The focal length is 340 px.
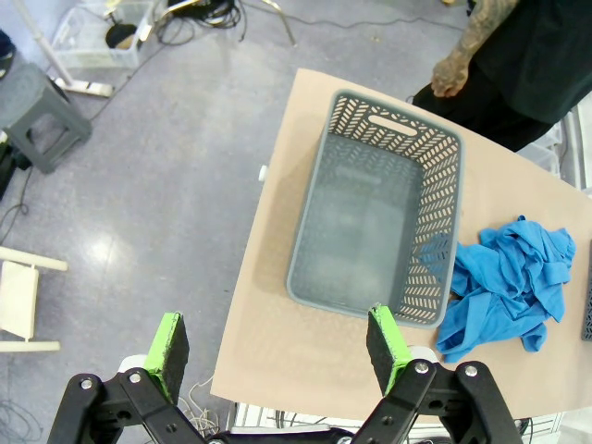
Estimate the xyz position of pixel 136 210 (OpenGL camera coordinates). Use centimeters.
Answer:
(-68.1, 5.8, -132.1)

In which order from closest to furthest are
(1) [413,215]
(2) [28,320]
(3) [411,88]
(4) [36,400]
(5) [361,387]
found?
(5) [361,387] < (1) [413,215] < (2) [28,320] < (4) [36,400] < (3) [411,88]

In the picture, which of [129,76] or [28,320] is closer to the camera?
[28,320]

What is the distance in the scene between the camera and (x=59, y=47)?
1298 mm

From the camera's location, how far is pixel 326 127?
0.434m

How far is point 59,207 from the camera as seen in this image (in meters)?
1.263

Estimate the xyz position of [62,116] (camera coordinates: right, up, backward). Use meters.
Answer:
(-0.973, 0.449, -1.104)

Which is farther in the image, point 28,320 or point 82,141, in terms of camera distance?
point 82,141

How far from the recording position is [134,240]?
129.8cm

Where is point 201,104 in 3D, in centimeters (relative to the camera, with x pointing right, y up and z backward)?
(-44.0, 55.2, -144.9)

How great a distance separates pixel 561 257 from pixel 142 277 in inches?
55.09

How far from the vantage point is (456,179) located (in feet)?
1.524

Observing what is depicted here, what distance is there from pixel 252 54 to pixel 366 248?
4.539ft

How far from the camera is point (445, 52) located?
1786 millimetres

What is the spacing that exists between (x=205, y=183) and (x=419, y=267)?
1.084 metres

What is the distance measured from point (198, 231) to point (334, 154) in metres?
0.929

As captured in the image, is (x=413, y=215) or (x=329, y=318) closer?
(x=329, y=318)

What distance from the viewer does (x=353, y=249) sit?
1.769ft

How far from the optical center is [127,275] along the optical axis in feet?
4.153

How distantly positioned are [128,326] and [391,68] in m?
1.827

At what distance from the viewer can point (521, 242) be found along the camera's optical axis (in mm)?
522

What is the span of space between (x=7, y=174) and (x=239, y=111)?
1217 mm

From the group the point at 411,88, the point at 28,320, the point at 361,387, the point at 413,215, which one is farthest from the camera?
the point at 411,88
